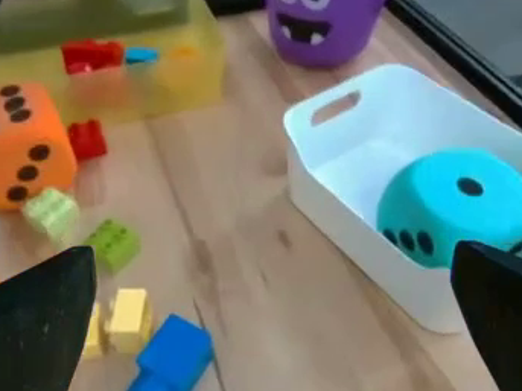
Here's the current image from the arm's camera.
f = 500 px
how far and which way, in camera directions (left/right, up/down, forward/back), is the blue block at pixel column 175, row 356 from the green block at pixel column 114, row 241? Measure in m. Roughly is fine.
right: 0.06, down: 0.06 and back: 0.08
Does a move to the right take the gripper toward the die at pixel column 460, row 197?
Yep
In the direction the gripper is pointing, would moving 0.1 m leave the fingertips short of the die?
Yep
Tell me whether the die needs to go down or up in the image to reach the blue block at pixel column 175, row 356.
down
